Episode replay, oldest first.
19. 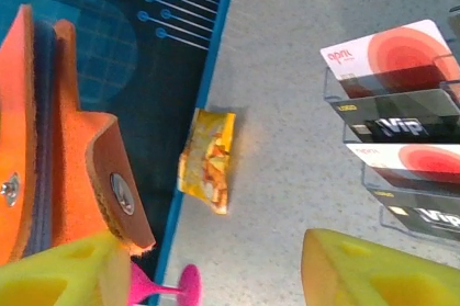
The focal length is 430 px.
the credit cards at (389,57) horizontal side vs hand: right
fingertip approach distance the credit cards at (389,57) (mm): 161
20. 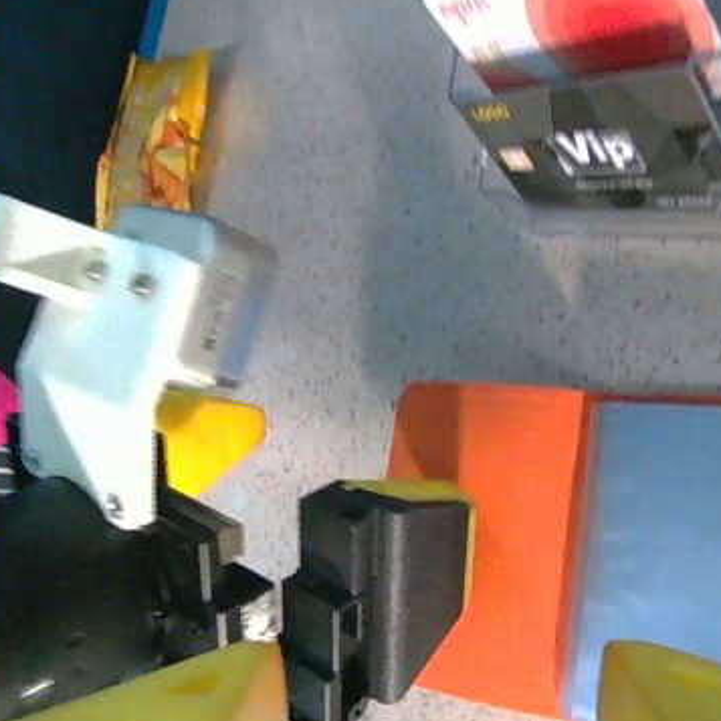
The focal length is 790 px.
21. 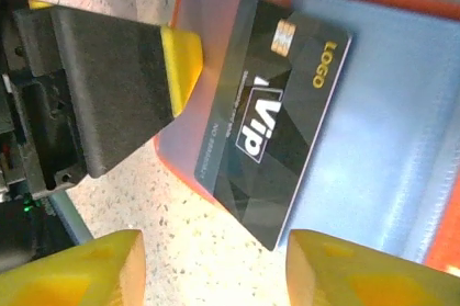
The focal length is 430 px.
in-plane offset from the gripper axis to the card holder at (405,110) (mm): right 57 / up 11
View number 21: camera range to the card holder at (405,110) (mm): 127
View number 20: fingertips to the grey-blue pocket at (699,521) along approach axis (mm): 108
